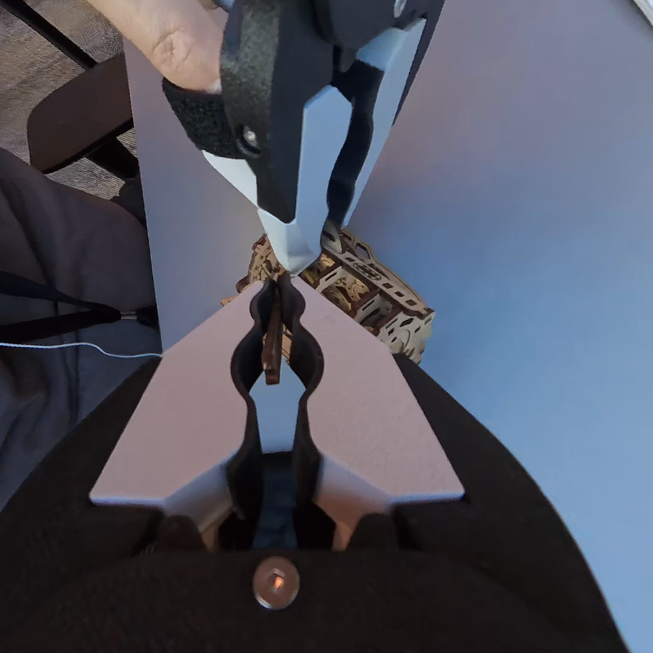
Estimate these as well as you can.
Where along the depth axis is the thin dark wooden strip at pixel [273, 346], counting from the camera? Answer: 12.3 cm
Compute the depth of the surface at [100, 366] in camera coordinates. Answer: 31.3 cm
What distance separates the surface at [188, 411] from the camera? Answer: 7.8 cm
Camera distance of the surface at [270, 312]? Answer: 12.5 cm
Give me the depth of the surface at [445, 376]. Answer: 22.3 cm
distance the thin dark wooden strip at pixel [273, 346] and the surface at [509, 30] Answer: 22.5 cm
Range to the surface at [509, 30]? Answer: 21.9 cm
How far would I have to move to get from the surface at [445, 376] to the surface at [204, 297] in a straight line? Answer: 16.4 cm
